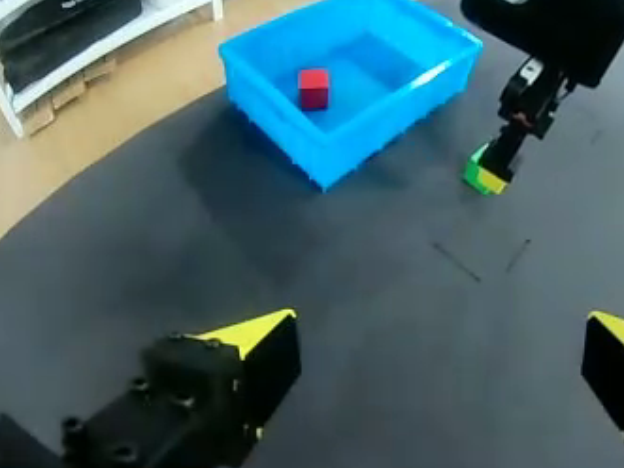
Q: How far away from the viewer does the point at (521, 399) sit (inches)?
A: 10.0 inches
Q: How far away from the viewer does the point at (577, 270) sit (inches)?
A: 11.8 inches
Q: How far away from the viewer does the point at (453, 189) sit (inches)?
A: 13.7 inches
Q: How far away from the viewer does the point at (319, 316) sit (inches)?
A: 11.7 inches
